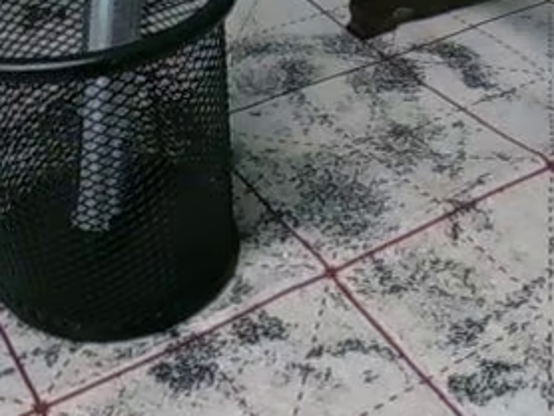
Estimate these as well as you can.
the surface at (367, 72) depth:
36 centimeters.
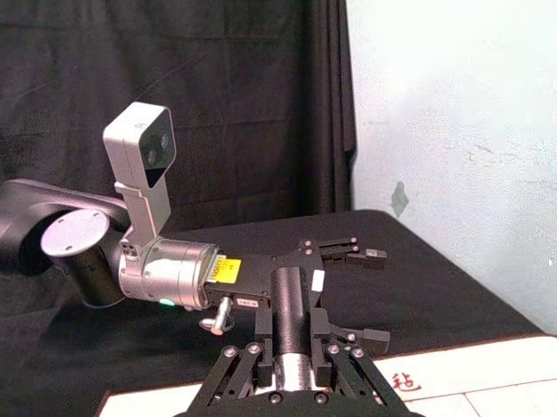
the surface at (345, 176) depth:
94 centimeters.
